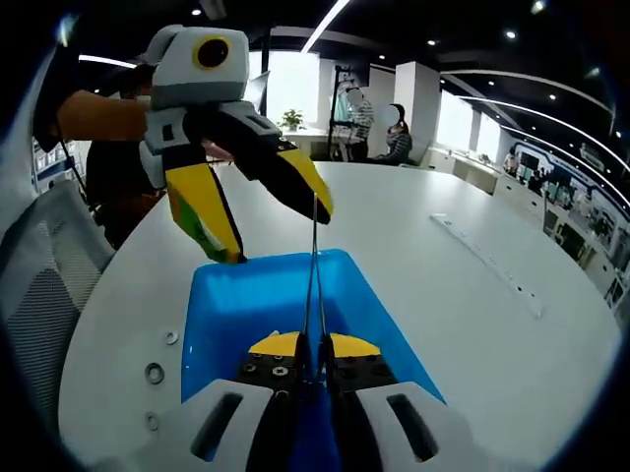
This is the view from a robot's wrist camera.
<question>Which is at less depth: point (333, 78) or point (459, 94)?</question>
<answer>point (333, 78)</answer>
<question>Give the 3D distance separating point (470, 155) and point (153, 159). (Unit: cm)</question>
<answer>566.0</answer>
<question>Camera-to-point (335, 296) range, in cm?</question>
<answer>17.7</answer>
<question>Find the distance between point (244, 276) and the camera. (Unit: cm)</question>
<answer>15.1</answer>
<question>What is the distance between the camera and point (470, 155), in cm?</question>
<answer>374.0</answer>
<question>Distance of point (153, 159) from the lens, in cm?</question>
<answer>7.2</answer>
